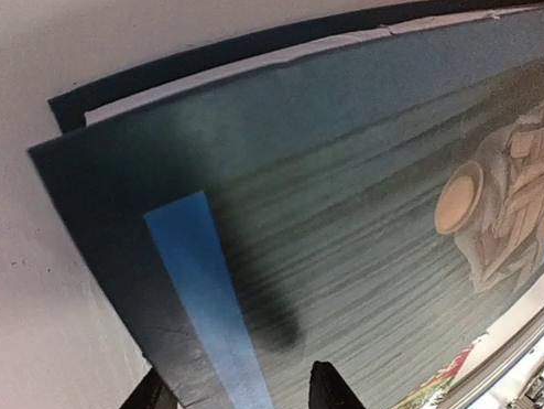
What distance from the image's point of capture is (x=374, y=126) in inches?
3.08

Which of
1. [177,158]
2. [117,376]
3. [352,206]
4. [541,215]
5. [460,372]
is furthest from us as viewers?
[460,372]

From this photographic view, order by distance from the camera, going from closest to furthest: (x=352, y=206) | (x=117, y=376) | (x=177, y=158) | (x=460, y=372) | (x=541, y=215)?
(x=177, y=158), (x=352, y=206), (x=117, y=376), (x=541, y=215), (x=460, y=372)

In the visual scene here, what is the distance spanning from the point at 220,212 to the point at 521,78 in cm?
10.5

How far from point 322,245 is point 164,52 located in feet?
0.202

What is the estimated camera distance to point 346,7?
10.4cm

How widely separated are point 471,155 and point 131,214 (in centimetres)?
9.6

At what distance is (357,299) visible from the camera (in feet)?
0.347

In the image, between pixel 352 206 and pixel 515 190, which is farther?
pixel 515 190

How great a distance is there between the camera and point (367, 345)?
123 millimetres

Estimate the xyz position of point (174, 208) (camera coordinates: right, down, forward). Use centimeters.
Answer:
(-1.7, 0.1, 6.4)

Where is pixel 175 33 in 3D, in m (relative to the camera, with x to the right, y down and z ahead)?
(-0.024, -0.043, 0.086)

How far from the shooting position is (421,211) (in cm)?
10.1

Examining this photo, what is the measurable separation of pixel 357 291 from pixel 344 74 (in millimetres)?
62

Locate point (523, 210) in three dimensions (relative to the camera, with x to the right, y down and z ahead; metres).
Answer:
(0.113, 0.004, 0.144)

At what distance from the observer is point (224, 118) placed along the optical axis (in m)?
0.060

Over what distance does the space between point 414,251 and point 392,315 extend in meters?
0.027

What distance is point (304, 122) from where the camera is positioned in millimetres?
69

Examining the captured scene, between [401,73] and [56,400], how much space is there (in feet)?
0.537

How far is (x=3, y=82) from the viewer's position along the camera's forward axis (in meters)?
0.071

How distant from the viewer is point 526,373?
0.677 metres

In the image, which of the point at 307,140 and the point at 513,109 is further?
the point at 513,109
